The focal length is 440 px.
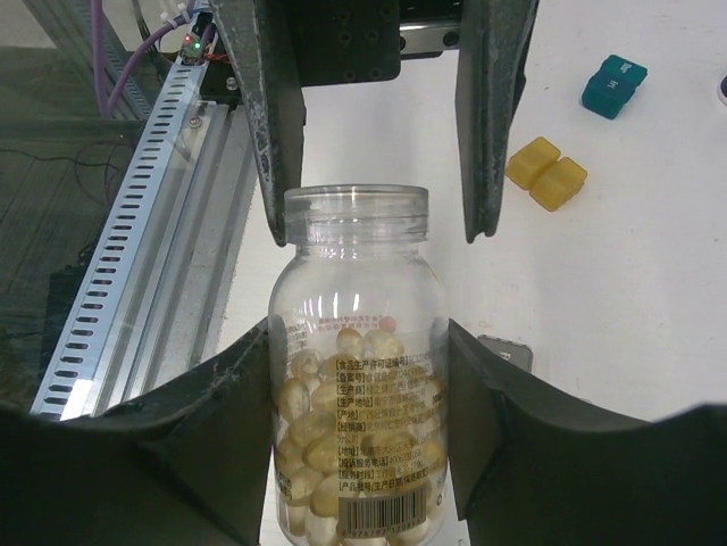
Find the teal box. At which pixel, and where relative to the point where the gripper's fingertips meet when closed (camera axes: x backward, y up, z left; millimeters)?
(613,85), offset (-266, 198, -238)

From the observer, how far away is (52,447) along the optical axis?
43mm

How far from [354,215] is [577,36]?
1.670ft

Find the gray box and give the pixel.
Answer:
(508, 352)

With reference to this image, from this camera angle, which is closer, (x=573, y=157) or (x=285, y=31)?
(x=285, y=31)

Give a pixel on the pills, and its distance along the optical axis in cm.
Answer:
(342, 445), 10.5 cm

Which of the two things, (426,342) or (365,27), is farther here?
(365,27)

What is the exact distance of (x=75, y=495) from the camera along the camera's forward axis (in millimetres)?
46

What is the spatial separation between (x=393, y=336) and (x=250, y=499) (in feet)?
0.168

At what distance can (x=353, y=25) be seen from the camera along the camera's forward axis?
15.6cm

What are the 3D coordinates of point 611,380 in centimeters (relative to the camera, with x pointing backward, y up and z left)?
(-31.6, -7.5, -17.8)

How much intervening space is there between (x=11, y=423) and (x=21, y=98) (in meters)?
1.929

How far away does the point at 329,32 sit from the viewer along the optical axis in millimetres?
158

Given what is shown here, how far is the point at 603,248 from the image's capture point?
364mm

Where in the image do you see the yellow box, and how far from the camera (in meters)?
[549, 175], 0.373 meters

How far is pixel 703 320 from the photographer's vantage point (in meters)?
0.334

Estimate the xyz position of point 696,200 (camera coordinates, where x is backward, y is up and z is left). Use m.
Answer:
(-0.382, 0.066, -0.290)

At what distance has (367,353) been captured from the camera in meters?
0.104

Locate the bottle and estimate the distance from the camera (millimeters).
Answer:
(358, 342), 104 millimeters

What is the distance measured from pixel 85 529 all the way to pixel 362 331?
65 mm

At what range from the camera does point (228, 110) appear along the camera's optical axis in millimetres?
449
